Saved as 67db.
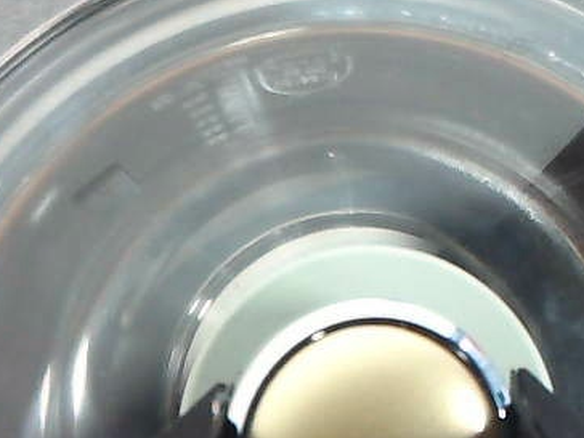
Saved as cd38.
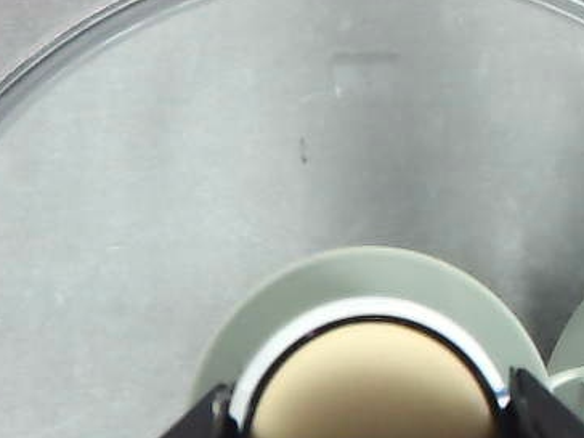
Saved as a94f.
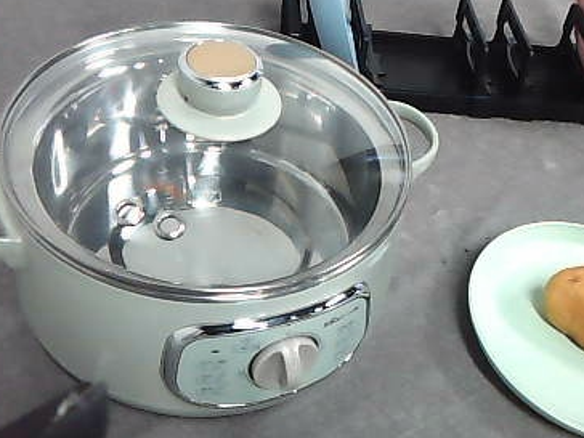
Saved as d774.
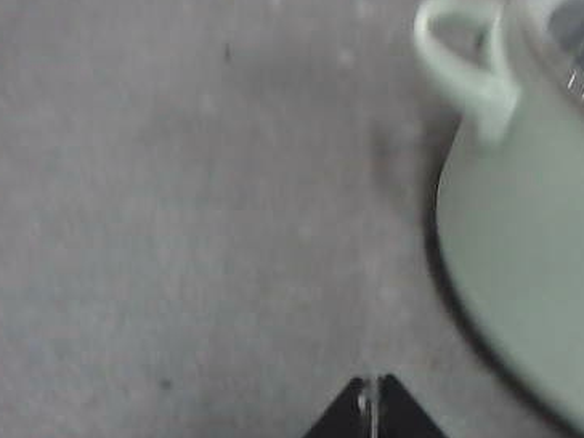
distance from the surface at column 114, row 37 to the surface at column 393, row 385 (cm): 41
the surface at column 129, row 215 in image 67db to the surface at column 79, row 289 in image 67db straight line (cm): 2
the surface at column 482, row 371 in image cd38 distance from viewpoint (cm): 10
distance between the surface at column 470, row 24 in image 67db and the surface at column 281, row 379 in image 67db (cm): 12
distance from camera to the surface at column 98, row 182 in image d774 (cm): 38
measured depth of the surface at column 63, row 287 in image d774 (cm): 33
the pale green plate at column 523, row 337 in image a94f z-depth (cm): 54
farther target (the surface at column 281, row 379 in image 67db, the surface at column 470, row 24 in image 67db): surface at column 470, row 24 in image 67db
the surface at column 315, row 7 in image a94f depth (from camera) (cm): 62
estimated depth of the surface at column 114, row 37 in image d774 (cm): 47
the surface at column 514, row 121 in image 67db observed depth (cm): 19
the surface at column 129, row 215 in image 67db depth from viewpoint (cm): 20
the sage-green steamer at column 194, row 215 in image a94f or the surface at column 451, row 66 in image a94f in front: sage-green steamer at column 194, row 215 in image a94f
